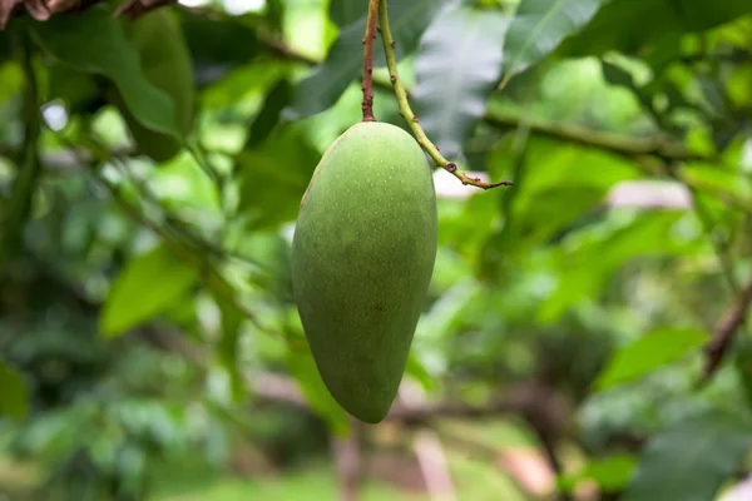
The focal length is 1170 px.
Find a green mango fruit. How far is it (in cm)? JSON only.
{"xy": [366, 262], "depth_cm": 52.4}
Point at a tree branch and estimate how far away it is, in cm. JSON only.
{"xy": [594, 138], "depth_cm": 90.0}
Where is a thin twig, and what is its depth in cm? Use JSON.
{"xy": [710, 231], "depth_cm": 89.0}
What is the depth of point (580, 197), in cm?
93.2
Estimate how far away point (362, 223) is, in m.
0.525
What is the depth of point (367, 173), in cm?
53.1
